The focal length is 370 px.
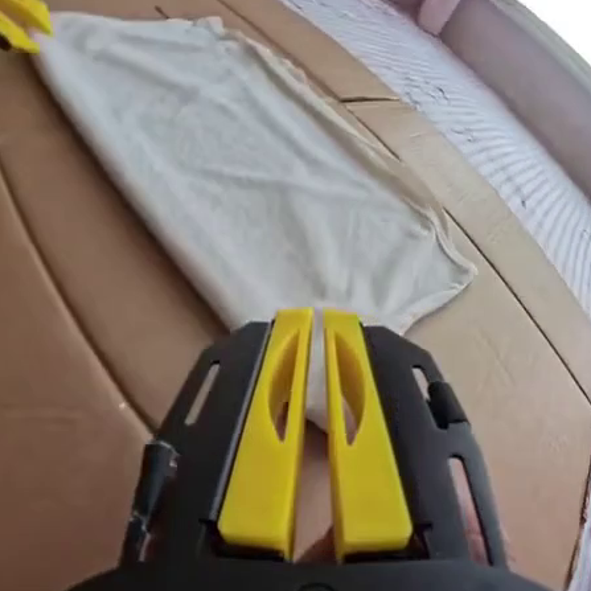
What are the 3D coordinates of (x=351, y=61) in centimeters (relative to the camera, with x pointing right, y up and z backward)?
(15.6, 69.6, -98.3)

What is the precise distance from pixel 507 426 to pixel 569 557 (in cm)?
25.2

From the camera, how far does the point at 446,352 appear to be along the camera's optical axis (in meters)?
0.48

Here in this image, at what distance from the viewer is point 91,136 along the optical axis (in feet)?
1.26

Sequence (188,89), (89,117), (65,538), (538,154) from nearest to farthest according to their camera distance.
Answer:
(65,538) < (89,117) < (188,89) < (538,154)

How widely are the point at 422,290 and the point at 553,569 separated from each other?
0.47 meters

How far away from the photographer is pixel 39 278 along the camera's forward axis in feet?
0.92

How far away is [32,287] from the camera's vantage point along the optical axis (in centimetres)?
27.2

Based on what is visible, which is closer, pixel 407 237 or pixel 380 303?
pixel 380 303

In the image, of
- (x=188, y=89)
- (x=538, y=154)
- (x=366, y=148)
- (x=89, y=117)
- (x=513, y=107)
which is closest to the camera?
(x=89, y=117)

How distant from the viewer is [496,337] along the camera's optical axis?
1.860 feet

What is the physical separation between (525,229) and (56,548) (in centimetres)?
115.6

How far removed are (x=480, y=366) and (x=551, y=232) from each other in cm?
100.2

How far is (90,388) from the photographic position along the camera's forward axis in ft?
0.84

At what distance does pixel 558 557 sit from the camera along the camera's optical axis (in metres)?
0.38

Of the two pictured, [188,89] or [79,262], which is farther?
[188,89]

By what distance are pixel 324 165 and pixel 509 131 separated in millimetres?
1795

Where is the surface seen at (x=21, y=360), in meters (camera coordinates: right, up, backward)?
(-0.212, -0.046, -0.241)

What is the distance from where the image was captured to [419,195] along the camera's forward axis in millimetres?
662

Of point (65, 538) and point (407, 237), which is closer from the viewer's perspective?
point (65, 538)

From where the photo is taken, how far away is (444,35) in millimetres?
2347

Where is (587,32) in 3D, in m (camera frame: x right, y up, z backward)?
(2.186, 2.077, -1.893)

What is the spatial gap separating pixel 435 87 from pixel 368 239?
1.34m
